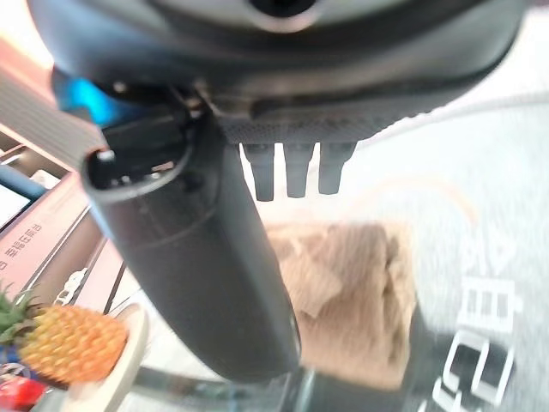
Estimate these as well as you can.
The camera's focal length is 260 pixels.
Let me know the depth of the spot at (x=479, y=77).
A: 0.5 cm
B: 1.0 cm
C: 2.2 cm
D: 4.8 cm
D
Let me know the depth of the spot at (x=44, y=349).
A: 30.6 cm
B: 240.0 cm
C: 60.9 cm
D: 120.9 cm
A
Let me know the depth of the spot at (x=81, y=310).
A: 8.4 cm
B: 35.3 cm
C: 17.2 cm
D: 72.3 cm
B
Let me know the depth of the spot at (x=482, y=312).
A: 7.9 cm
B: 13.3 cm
B
